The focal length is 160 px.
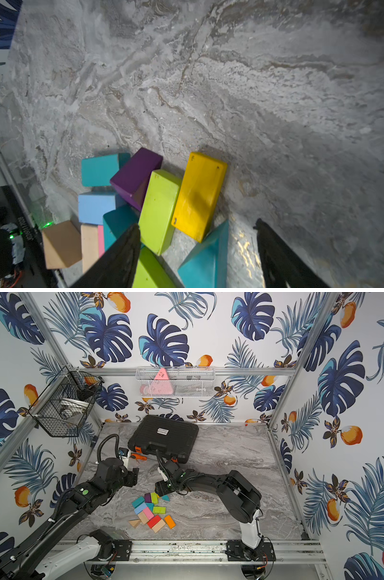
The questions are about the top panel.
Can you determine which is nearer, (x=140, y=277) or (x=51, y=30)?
(x=140, y=277)

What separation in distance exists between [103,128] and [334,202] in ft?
0.703

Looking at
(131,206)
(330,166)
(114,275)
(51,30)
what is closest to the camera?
(114,275)

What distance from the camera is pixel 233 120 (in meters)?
0.124

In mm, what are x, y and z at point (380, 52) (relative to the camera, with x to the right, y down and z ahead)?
(110, -50, 88)

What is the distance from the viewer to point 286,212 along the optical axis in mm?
108

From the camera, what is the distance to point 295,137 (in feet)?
0.348

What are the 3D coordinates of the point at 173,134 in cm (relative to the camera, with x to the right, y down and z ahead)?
(-1.6, -0.8, 14.7)

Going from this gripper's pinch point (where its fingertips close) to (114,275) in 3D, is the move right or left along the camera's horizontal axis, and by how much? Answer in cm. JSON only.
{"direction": "left", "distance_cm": 3.8}

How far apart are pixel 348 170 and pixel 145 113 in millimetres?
163

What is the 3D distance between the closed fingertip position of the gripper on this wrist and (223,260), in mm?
37

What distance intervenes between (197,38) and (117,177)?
0.434ft

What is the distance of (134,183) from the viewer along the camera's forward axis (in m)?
0.138

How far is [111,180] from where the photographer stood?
5.61 inches

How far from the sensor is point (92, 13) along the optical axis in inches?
7.94

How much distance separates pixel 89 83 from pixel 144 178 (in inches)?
5.51

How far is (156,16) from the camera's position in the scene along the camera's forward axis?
159 millimetres

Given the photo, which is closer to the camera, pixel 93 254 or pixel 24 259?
pixel 93 254

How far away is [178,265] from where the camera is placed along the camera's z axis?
144 millimetres

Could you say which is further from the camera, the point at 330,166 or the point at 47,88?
the point at 47,88

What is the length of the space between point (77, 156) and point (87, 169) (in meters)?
0.044

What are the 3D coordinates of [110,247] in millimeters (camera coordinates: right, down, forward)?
(-37, 44, 76)

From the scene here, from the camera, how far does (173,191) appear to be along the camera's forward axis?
0.426ft

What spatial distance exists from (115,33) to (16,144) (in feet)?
0.829

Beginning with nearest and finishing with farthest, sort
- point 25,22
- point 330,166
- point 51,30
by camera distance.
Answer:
point 330,166
point 51,30
point 25,22

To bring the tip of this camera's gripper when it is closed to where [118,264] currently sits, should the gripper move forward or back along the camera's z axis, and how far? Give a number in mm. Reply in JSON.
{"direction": "back", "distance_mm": 23}

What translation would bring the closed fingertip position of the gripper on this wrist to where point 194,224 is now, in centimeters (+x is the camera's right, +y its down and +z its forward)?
(-0.3, 0.7, 2.6)
